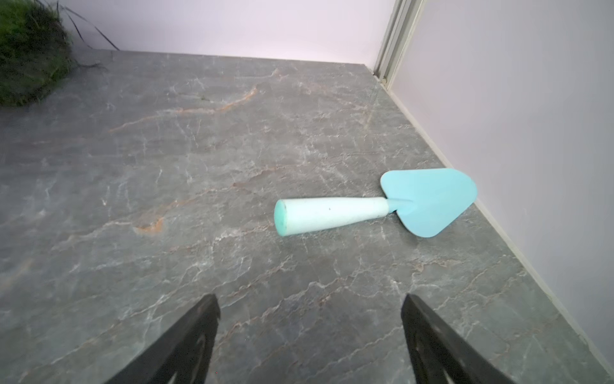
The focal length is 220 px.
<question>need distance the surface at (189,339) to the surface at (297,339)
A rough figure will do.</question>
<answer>82 millimeters</answer>
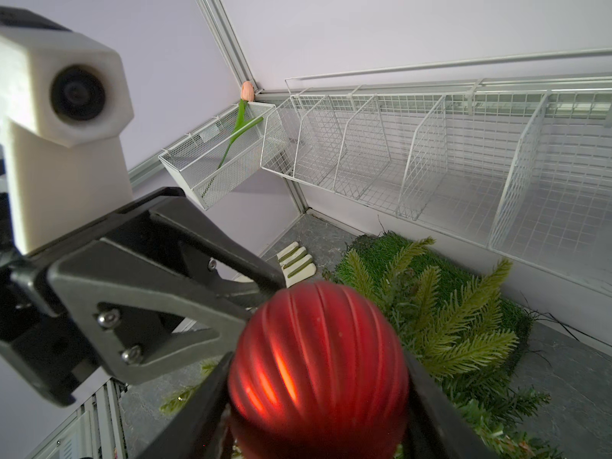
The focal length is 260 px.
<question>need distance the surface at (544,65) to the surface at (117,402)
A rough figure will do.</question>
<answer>995 millimeters</answer>
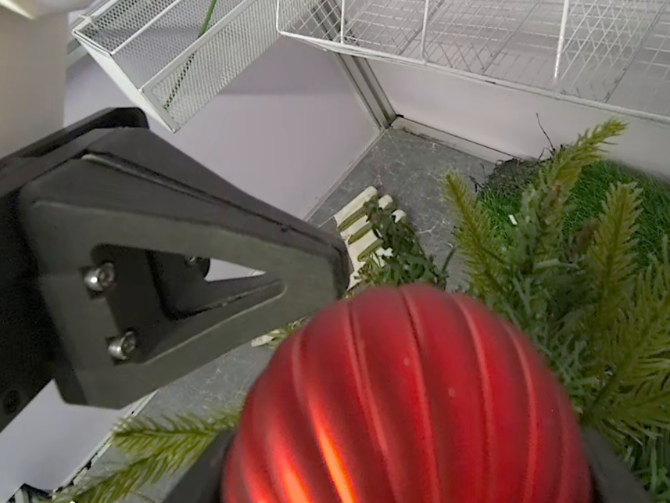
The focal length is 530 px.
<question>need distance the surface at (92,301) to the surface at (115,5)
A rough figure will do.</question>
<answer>578 millimeters</answer>
